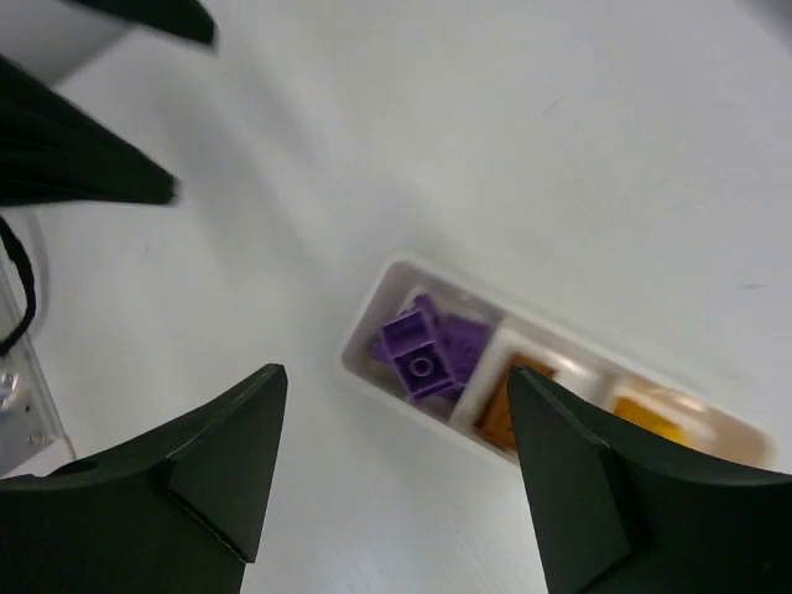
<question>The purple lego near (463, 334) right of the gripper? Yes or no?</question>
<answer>Yes</answer>
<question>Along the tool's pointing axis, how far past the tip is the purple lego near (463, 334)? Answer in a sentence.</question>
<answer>Along the gripper's pointing direction, the purple lego near (463, 334) lies ahead of the fingertips by 0.140 metres.</answer>
